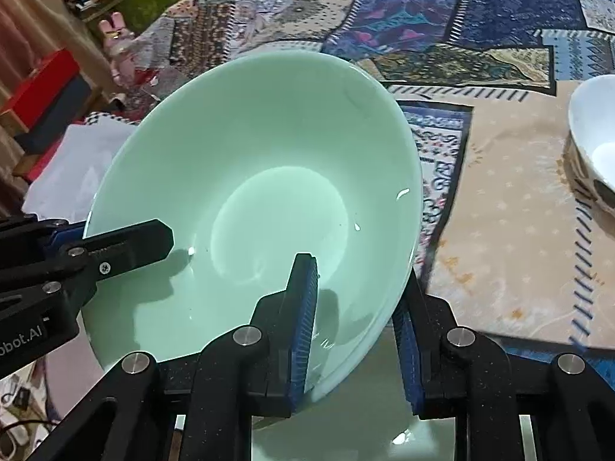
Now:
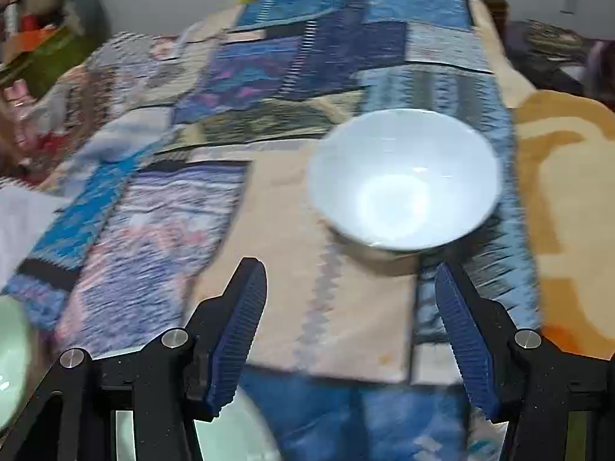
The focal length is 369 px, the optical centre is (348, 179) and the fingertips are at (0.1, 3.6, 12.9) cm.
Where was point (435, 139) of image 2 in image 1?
out of view
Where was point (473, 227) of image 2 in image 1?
out of view
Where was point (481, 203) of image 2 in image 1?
out of view
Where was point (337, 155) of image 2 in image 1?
[582, 113]
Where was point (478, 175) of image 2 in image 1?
out of view
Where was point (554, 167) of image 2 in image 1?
out of view
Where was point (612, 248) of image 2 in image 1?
out of view
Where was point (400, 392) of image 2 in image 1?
out of view
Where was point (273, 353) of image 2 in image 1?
[548, 325]
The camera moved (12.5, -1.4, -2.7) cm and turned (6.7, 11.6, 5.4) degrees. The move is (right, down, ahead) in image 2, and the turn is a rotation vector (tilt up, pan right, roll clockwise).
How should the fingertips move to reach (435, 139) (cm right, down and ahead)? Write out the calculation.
In image 1: out of view, so can't triangulate
Depth by eye ~ 29.3 cm
Right of the camera ~ 7.1 cm
Down from the camera ~ -3.3 cm
From the fingertips = (right, down, depth) - fingertips = (7.1, -3.3, 29.3) - (0.1, 3.6, 12.9) = (7.0, -6.9, 16.4) cm
Between the fingers? no
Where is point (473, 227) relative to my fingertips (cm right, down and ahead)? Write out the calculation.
In image 1: out of view, so can't triangulate
Depth by eye ~ 21.6 cm
Right of the camera ~ 7.7 cm
Down from the camera ~ 2.9 cm
From the fingertips = (right, down, depth) - fingertips = (7.7, 2.9, 21.6) - (0.1, 3.6, 12.9) = (7.6, -0.7, 8.7) cm
Between the fingers? no
